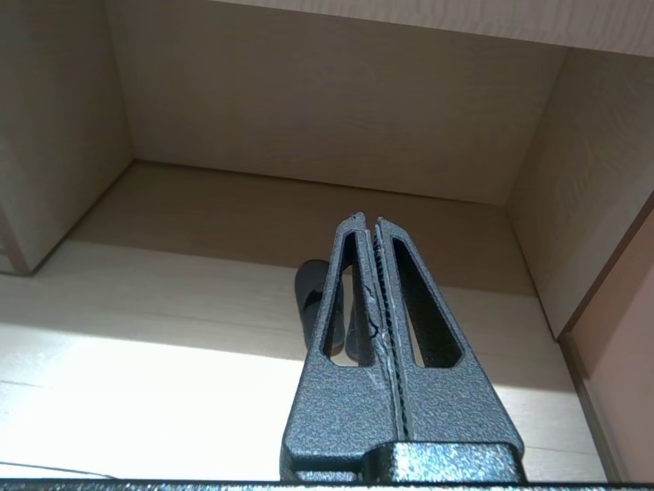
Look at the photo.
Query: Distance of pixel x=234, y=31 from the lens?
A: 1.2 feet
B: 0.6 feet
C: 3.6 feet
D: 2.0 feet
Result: C
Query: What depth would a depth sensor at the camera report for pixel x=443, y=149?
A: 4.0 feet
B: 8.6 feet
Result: A
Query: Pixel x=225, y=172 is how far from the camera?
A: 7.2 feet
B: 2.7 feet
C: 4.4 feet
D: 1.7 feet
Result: C
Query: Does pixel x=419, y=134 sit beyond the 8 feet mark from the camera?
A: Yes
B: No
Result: B
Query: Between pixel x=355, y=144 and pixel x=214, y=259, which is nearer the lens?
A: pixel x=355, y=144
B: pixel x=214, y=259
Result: B
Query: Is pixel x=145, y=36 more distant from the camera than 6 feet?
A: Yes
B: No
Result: B
